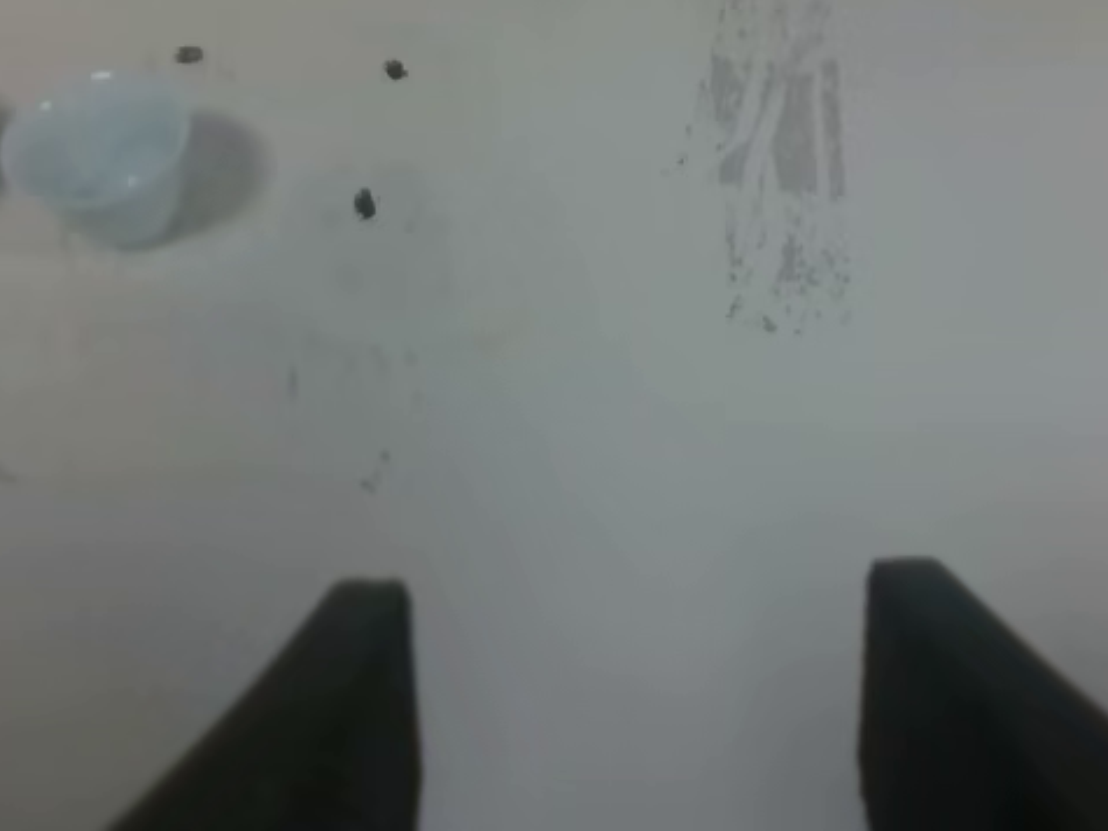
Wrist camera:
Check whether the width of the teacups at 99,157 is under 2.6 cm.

No.

